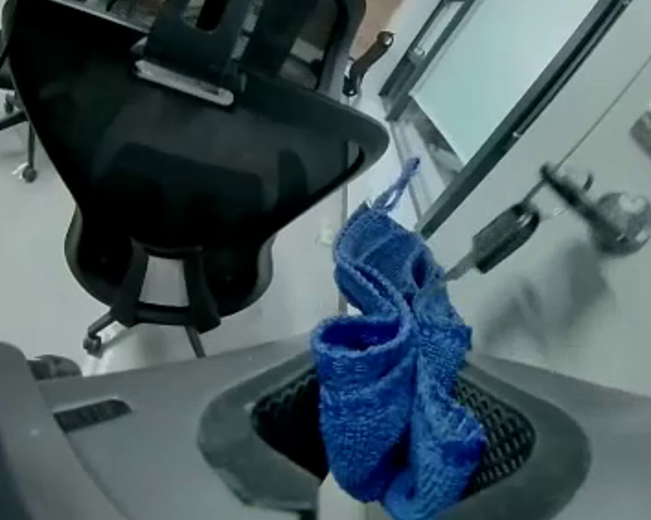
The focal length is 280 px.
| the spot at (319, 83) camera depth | 29.6 cm |
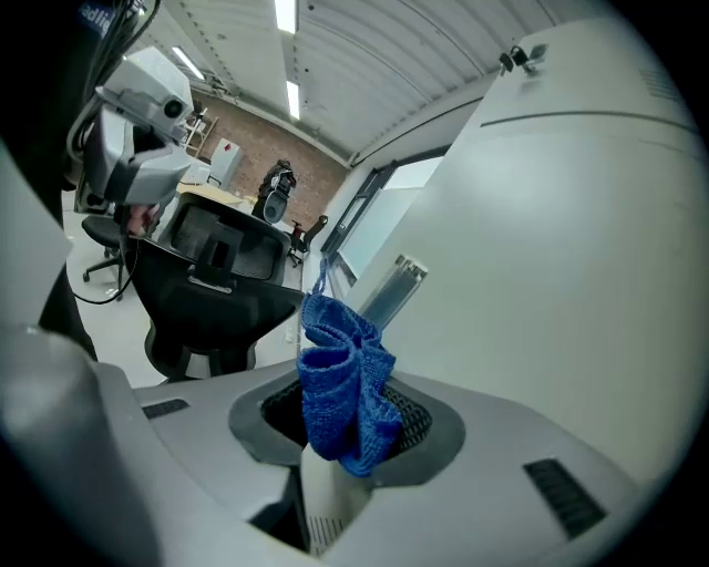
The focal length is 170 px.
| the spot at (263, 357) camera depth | 122.5 cm |
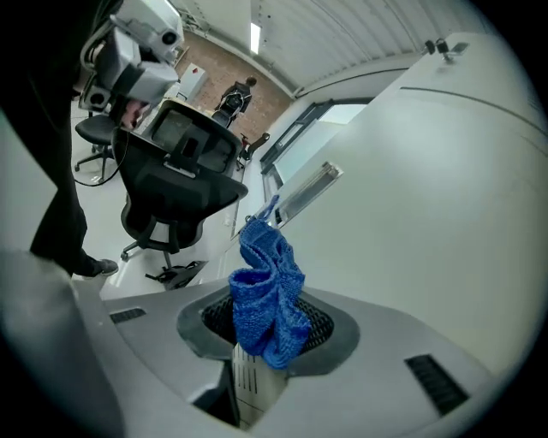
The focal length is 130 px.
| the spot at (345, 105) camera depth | 163.4 cm |
